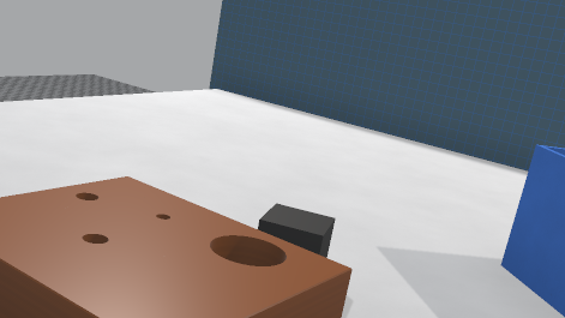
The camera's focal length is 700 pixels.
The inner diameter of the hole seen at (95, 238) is 11 mm.
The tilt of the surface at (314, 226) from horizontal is 0°.
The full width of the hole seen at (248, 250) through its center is 33 mm.
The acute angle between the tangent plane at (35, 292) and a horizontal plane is 90°.
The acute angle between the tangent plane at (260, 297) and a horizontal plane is 0°.
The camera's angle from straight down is 77°.
